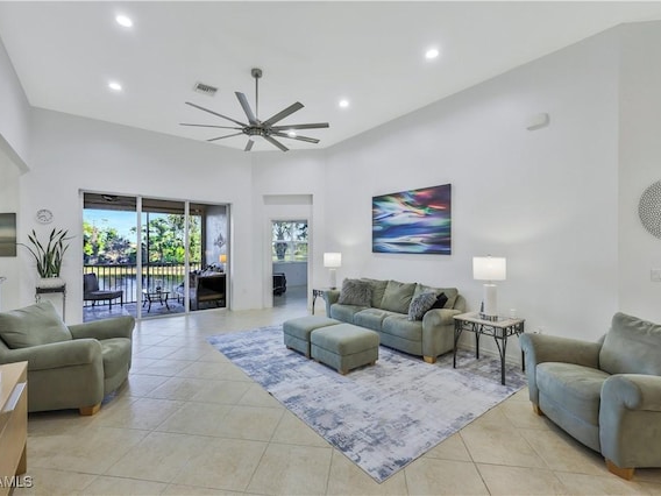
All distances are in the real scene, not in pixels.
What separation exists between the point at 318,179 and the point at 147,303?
4.39 meters

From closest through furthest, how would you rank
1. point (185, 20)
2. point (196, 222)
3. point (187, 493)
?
point (187, 493) → point (185, 20) → point (196, 222)

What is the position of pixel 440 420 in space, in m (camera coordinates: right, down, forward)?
(0.89, 1.40, 2.60)

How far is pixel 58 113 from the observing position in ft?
16.9

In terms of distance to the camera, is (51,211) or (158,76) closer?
(158,76)

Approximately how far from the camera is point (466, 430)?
249 cm

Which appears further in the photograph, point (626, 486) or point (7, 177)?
point (7, 177)

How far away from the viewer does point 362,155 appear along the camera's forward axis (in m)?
6.18

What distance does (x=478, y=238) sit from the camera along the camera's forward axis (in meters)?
4.37

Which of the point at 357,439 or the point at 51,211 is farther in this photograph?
the point at 51,211

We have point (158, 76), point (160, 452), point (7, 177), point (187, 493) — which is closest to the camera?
point (187, 493)

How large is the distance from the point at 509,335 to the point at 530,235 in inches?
48.6

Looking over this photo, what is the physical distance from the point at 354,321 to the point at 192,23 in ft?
13.4

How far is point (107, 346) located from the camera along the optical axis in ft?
9.76

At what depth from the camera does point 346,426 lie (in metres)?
2.50

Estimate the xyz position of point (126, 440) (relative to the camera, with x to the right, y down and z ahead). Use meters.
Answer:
(-1.49, 1.40, 2.29)

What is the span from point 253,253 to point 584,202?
5801 millimetres

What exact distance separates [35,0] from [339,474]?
4562mm

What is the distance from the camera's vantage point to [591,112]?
3.39 metres

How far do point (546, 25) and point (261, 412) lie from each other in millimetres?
4561

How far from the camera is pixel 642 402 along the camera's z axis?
1.88m

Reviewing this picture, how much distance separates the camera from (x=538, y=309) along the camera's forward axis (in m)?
3.79

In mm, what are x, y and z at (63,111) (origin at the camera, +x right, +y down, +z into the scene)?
(-4371, -2235, 5145)
